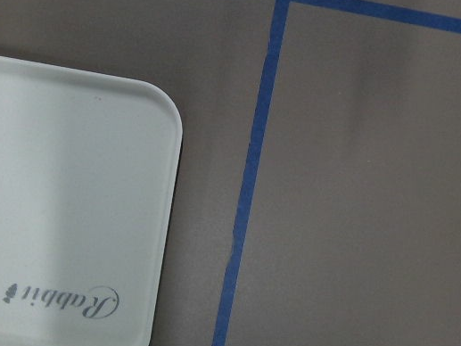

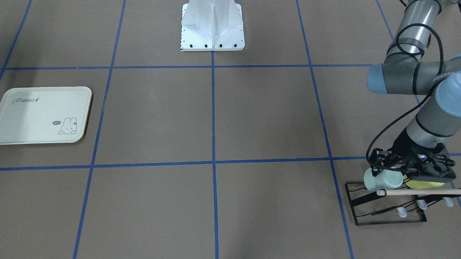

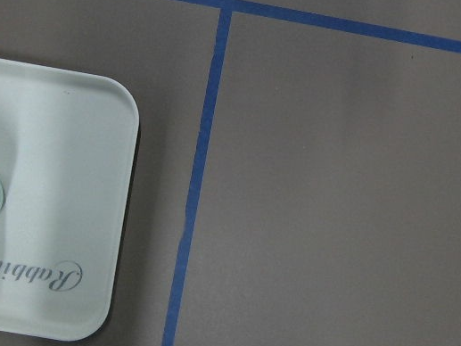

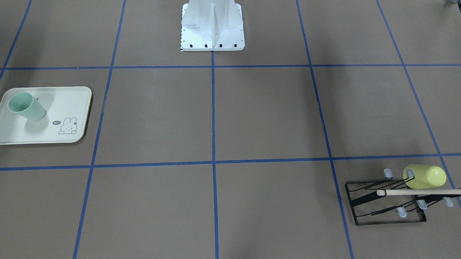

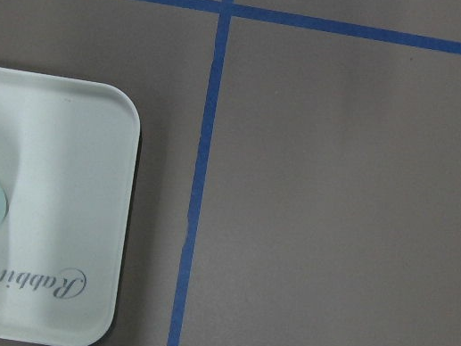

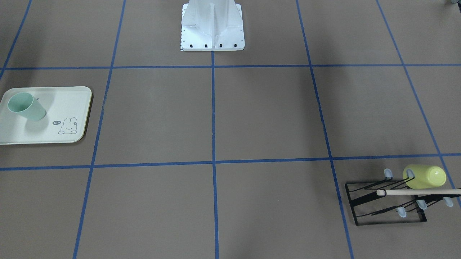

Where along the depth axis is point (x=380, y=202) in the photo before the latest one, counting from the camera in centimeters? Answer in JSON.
{"answer_cm": 35.8}

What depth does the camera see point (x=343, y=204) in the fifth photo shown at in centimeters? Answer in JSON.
{"answer_cm": 35.9}

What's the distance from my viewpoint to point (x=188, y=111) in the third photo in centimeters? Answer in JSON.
{"answer_cm": 35.2}

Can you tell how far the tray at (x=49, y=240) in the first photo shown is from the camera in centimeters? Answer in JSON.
{"answer_cm": 32.2}

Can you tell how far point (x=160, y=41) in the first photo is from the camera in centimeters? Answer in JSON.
{"answer_cm": 29.7}

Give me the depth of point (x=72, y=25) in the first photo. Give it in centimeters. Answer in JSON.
{"answer_cm": 29.7}

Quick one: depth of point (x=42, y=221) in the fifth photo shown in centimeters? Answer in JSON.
{"answer_cm": 36.2}

